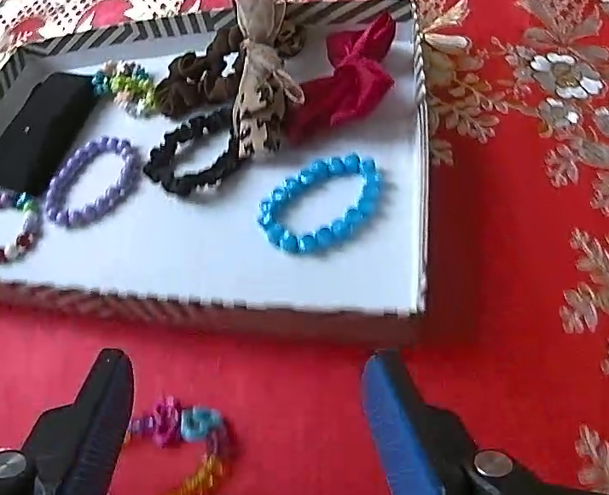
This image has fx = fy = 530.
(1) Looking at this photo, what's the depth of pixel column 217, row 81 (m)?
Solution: 0.328 m
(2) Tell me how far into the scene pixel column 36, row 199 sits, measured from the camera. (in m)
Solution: 0.324 m
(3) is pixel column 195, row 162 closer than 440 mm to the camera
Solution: yes
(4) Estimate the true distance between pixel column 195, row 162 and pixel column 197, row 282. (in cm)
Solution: 8.6 cm
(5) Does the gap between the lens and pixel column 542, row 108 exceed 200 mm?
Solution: yes
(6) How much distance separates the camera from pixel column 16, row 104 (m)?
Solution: 0.384 m
